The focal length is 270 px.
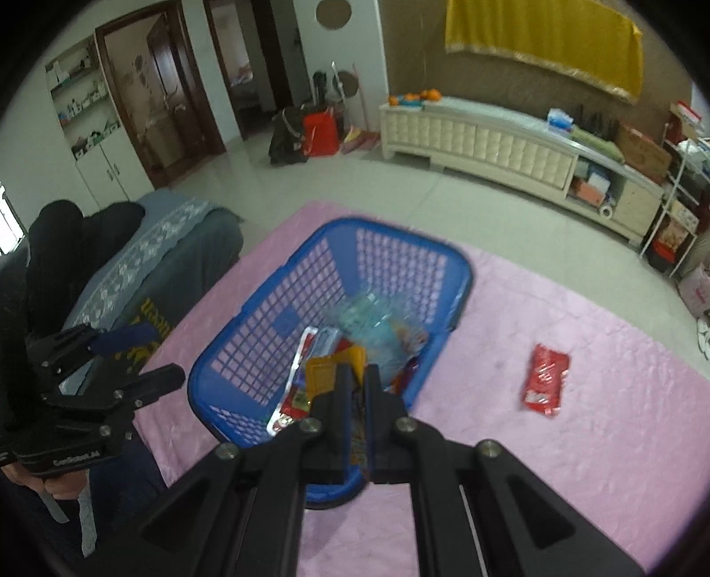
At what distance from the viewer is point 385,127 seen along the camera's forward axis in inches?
54.77

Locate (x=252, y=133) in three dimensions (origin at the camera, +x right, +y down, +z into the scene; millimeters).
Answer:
(-1244, -2025, 2638)

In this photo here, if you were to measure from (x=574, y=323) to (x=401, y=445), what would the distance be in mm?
376

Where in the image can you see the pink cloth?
[577, 444]

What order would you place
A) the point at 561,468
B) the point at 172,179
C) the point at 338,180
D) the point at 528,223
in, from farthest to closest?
the point at 172,179 > the point at 338,180 > the point at 528,223 > the point at 561,468

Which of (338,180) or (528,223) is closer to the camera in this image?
(528,223)

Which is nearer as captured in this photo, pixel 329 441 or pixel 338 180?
pixel 329 441

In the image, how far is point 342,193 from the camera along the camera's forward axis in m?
1.38

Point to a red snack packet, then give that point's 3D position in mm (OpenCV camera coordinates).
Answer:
(546,382), at (229, 96, 259)

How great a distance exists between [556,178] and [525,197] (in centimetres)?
22.2

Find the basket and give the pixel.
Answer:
[275,320]

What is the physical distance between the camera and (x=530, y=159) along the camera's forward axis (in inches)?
40.75

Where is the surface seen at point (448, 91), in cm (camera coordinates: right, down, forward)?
(58.9, -134.3, 127.6)

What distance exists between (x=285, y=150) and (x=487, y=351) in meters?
1.89

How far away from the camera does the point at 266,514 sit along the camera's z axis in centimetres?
4.2

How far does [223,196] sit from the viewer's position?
1646 millimetres

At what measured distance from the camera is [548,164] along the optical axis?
0.98m

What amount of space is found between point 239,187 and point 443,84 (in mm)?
1551

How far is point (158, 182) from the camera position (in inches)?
82.14

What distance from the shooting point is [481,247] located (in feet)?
3.33
